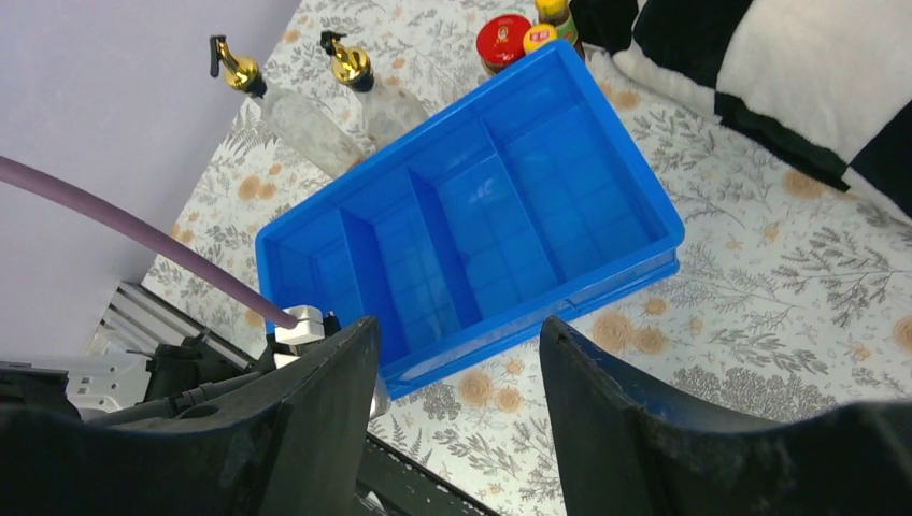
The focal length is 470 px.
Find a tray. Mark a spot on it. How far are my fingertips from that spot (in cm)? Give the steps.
Where the fingertips would meet: at (457, 320), depth ≈ 14.9 cm
Tray: at (506, 215), depth ≈ 43.5 cm
Ahead = object depth − fingertip depth = 43.5 − 14.9 = 28.6 cm
Right of the fingertips ≈ 4.3 cm
Down from the fingertips ≈ -6.3 cm
Straight-line distance = √(ahead² + right² + down²) = √(28.6² + 4.3² + (-6.3)²) = 29.6 cm
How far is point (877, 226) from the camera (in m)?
0.473
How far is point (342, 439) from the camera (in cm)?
10.5
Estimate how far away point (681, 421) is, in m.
0.063
